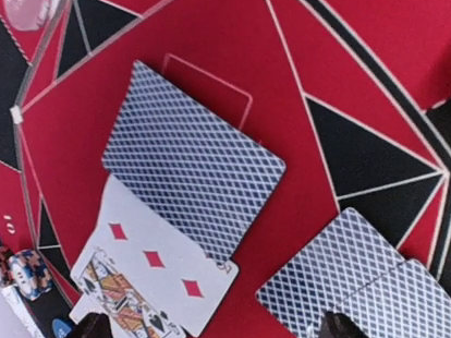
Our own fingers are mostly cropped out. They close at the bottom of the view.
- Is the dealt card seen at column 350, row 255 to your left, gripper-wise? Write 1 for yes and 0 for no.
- 0
